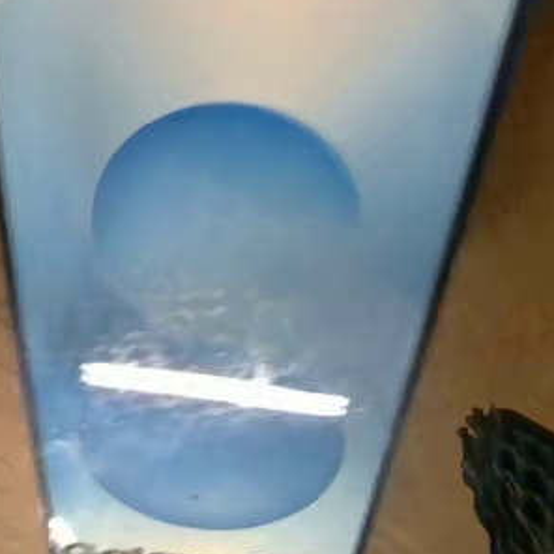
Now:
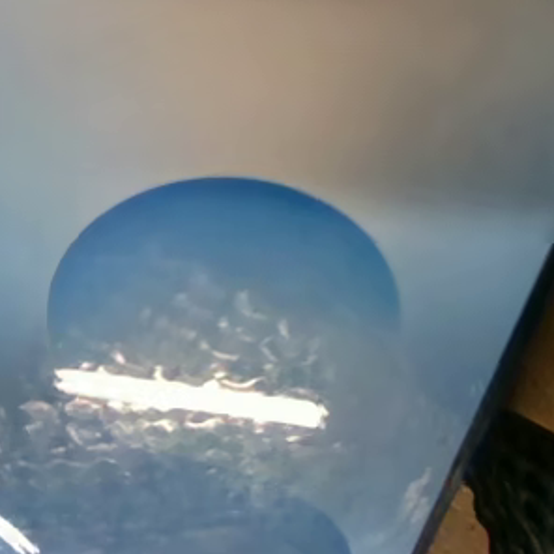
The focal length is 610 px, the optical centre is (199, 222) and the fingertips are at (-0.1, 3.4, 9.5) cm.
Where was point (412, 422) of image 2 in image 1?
[379, 308]
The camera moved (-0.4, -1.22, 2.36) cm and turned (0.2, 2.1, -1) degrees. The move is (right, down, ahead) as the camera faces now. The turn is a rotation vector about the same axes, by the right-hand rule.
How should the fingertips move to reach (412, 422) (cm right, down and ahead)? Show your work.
In image 1: (379, 308)
Lens distortion: small
With the camera's turn undone = (379, 308) rotated by (-0.2, -2.1, 1) degrees = (354, 312)
Disparity in y = 312 - 422 = -110 px
Pixels from centre = 312 - 222 = 90 px
Depth = (focal length · move down - pixels from centre · move ahead) / disparity = (610 · (-1.22) - 90 · 2.36) / (-110) = (-744.2 - 212.4) / (-110) = -956.6 / (-110) = 8.7 cm
Right of the camera = (x - centre x) · depth / focal length = (412 - 199) · 8.7 / 610 = 3.0 cm
Down from the camera = (y - centre y) · depth / focal length = (422 - 222) · 8.7 / 610 = 2.9 cm
Offset = (right, down, depth) - fingertips = (3.0, 2.9, 8.7) - (-0.1, 3.4, 9.5) = (3.1, -0.5, -0.8) cm
Between the fingers? maybe
